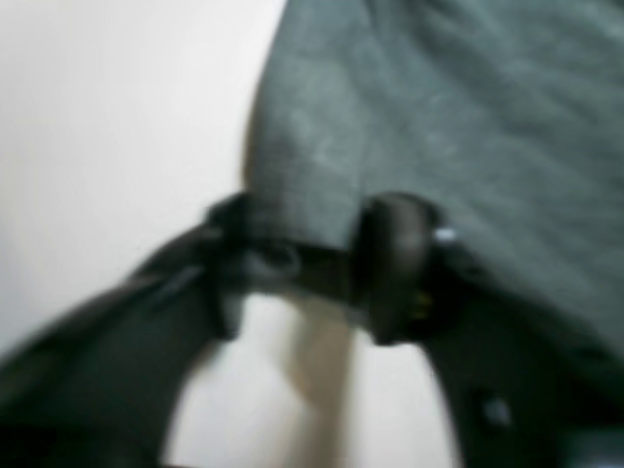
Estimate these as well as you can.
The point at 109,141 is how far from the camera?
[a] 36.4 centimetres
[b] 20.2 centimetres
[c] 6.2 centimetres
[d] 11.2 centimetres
d
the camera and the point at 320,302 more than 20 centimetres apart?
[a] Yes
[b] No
b
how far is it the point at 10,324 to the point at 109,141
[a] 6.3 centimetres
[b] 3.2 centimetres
a
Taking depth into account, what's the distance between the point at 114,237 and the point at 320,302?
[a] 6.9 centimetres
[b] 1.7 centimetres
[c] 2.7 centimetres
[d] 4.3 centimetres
a
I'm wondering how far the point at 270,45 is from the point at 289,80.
1.6 centimetres
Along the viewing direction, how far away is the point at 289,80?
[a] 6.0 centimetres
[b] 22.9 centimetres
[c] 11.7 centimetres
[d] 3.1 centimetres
c
